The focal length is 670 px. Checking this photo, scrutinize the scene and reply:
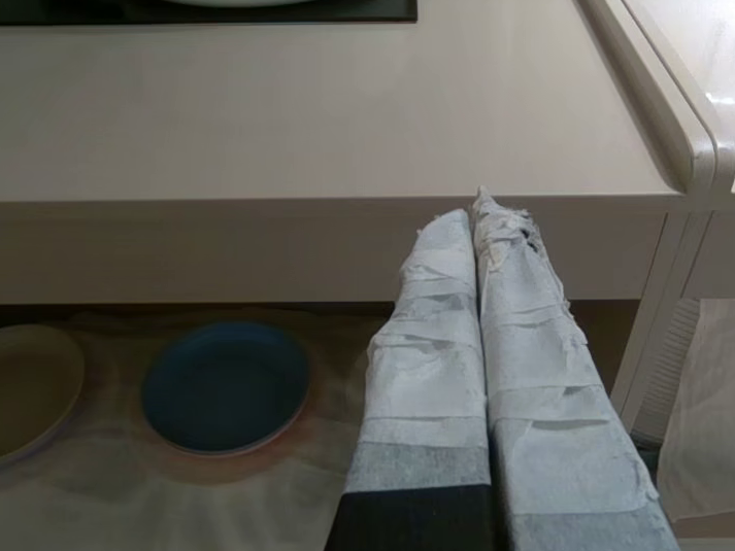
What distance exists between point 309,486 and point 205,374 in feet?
0.624

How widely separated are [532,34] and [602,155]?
0.624 ft

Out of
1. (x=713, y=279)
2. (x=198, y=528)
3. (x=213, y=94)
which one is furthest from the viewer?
(x=198, y=528)

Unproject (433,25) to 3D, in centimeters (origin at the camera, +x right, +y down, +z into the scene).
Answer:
(5.8, -21.8, 56.6)

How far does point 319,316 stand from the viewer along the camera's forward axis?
0.863 meters

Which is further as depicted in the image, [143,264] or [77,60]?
[77,60]

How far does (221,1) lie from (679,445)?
0.649m

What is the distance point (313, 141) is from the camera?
0.432 m

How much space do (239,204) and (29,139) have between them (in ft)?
0.553

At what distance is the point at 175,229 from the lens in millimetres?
407

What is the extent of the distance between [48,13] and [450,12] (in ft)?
1.193

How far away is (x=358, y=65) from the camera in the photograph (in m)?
0.513

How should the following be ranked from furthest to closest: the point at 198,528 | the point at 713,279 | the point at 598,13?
the point at 198,528 → the point at 598,13 → the point at 713,279

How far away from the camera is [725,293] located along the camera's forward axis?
431 mm

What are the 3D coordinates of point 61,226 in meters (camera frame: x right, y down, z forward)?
(-0.182, -0.030, 0.409)

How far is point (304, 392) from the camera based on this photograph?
0.754m

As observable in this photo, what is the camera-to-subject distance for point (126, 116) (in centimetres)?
46.9

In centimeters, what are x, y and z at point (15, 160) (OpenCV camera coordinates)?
(-22.2, -7.4, 43.5)

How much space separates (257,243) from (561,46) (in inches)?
11.89

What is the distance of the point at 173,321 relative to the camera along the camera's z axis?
2.794ft

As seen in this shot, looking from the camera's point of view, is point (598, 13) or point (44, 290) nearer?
point (44, 290)

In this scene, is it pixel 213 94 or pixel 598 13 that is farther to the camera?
pixel 598 13

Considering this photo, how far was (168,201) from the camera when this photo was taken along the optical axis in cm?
39.2
